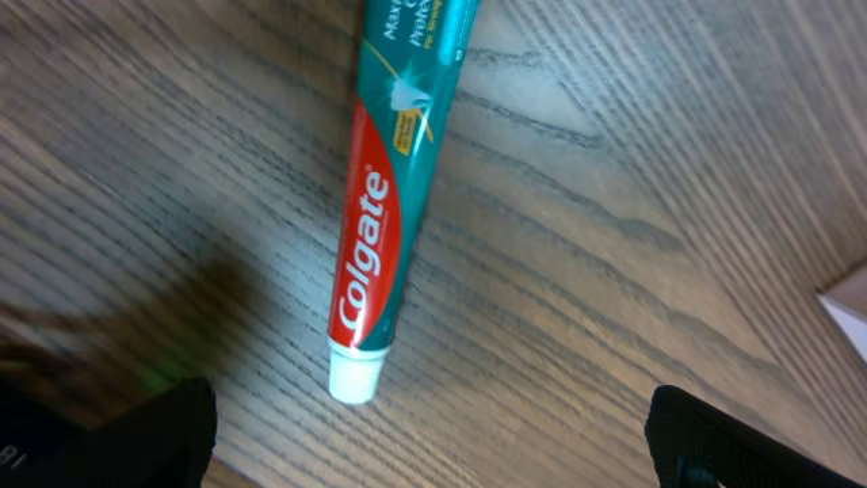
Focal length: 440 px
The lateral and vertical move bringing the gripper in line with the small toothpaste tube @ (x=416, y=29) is 0.4cm left and 7.3cm up.
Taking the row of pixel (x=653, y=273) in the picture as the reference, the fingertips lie below it.
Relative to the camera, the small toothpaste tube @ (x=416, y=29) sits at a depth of 11.0cm.
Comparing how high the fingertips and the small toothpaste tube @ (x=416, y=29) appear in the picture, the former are lower.
